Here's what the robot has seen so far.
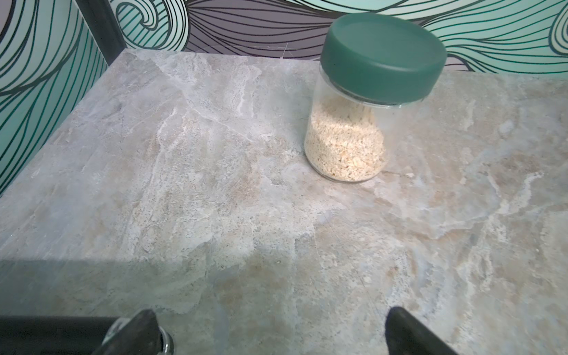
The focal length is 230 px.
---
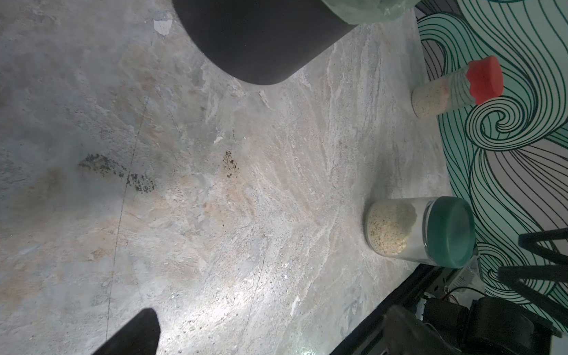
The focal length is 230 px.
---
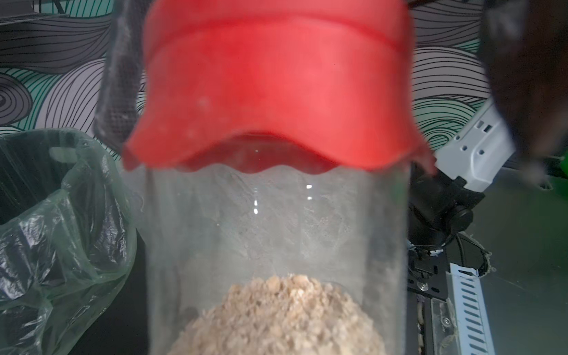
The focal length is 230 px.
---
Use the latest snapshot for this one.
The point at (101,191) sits 20 cm from the camera.
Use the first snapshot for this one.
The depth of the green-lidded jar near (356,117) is 18 cm.
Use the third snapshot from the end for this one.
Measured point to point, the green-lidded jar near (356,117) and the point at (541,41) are 42 cm apart.
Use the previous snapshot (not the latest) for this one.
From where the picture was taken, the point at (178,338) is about 20 cm away.
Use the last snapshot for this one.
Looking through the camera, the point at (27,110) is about 46 cm away.
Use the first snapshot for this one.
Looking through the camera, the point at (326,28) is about 37 cm away.
